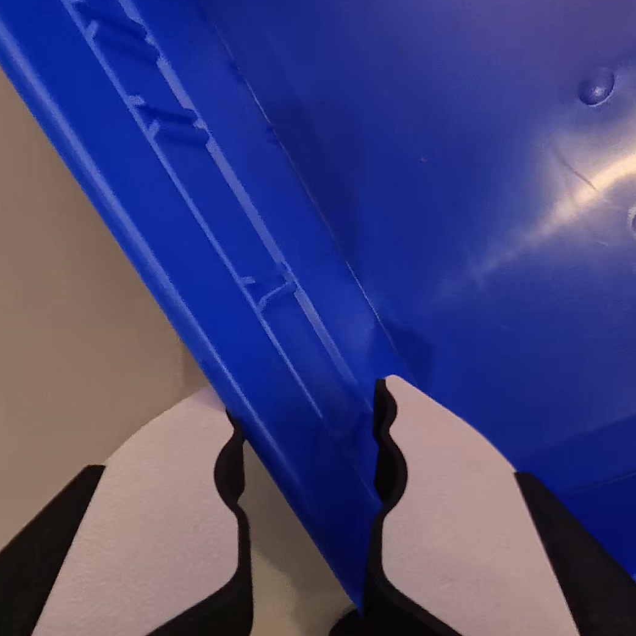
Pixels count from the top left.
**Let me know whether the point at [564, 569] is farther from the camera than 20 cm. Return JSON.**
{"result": false}

